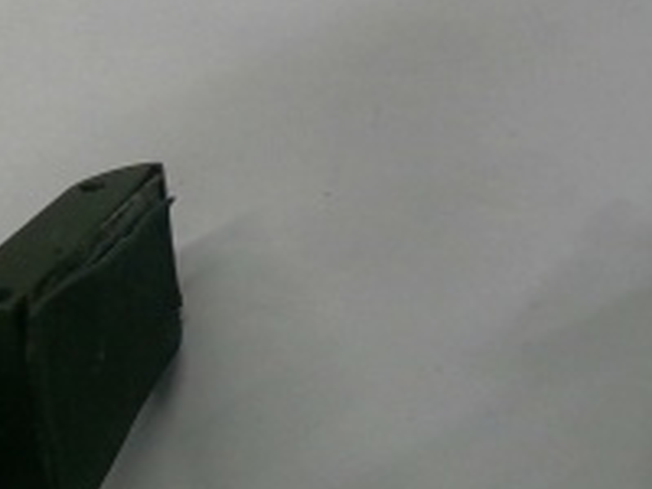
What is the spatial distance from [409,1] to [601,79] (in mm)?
38

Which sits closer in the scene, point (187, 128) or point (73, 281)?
point (73, 281)

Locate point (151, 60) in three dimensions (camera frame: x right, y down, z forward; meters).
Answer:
(-0.030, -0.032, 0.127)

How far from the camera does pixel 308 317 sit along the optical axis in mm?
106

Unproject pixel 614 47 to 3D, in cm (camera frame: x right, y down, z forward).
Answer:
(5.2, -3.5, 12.1)

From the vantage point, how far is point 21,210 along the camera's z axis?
0.383 feet

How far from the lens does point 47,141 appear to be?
122mm

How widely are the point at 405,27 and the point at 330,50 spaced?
14 millimetres

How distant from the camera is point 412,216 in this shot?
0.111 meters

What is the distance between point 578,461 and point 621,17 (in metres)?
0.079

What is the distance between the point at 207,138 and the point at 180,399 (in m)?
0.043

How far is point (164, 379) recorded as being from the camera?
0.104 metres

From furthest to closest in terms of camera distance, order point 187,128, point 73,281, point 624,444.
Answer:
point 187,128, point 624,444, point 73,281

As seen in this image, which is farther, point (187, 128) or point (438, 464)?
point (187, 128)

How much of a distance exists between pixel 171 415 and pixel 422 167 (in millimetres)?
53

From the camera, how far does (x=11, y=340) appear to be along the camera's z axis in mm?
65

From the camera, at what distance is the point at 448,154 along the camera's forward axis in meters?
0.115

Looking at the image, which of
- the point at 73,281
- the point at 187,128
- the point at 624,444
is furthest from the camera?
the point at 187,128

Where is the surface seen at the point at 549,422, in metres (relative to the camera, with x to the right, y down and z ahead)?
(0.031, 0.025, 0.096)

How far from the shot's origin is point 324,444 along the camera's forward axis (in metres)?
0.098

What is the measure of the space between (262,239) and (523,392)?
0.045 meters

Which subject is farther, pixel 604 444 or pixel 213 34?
pixel 213 34

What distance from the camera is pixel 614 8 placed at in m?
0.124
